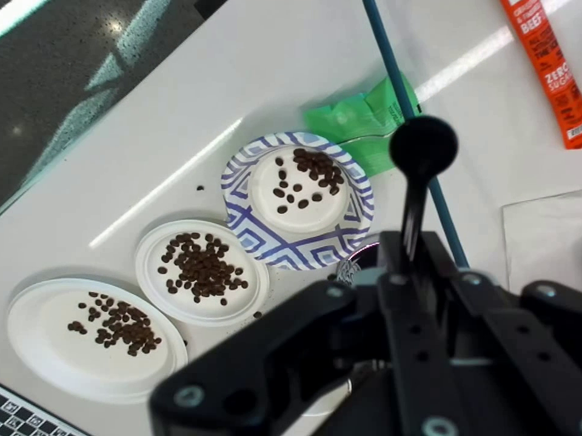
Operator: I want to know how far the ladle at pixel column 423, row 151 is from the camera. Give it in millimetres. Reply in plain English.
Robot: The estimated depth of the ladle at pixel column 423, row 151 from the camera is 140 millimetres.
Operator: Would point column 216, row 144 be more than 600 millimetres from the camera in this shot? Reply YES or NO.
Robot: NO.
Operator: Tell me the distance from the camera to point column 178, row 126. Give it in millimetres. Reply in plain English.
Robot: Along the camera's viewing axis, point column 178, row 126 is 432 millimetres out.
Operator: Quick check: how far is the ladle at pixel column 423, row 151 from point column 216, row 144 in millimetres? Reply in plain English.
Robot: The ladle at pixel column 423, row 151 and point column 216, row 144 are 321 millimetres apart.
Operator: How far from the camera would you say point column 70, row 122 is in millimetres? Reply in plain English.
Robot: From the viewpoint of this photo, point column 70, row 122 is 1384 millimetres away.
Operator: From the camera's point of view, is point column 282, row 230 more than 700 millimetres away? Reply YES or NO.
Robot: NO.
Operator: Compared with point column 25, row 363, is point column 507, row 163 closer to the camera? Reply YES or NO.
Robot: YES.
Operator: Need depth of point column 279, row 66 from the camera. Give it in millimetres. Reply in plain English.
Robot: The distance from the camera to point column 279, row 66 comes out to 391 millimetres.
